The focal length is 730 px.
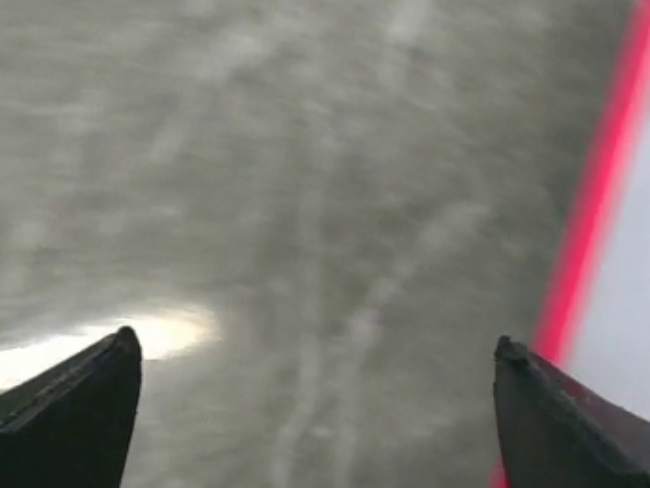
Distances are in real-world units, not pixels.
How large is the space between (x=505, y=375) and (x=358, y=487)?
22.6 centimetres

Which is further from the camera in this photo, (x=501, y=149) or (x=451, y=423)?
(x=501, y=149)

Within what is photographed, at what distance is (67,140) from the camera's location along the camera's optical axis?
365mm

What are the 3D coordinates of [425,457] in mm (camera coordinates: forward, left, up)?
(352, -49, -104)

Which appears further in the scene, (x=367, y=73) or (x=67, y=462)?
(x=367, y=73)

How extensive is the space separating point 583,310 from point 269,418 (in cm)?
21.0

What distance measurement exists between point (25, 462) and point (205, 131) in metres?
0.291

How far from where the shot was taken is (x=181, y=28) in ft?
1.264

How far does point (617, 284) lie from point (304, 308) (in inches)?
7.95

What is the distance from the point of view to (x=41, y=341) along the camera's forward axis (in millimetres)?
343

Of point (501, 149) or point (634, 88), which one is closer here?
point (634, 88)

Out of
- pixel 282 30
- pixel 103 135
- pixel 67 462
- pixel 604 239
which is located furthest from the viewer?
pixel 282 30

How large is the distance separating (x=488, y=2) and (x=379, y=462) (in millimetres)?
258

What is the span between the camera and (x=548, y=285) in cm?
37.9

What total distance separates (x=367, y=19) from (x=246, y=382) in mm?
204

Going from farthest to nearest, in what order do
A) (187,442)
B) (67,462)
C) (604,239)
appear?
(187,442) → (604,239) → (67,462)

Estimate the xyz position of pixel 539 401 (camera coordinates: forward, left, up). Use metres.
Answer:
(0.116, -0.035, -0.025)

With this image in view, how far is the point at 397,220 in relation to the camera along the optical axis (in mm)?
377

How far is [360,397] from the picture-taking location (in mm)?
355

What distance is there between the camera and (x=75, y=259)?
1.158 feet

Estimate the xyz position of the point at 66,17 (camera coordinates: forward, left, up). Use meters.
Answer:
(0.379, 0.132, 0.116)

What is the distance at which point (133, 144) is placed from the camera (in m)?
0.369

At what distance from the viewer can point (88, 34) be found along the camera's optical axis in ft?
1.242
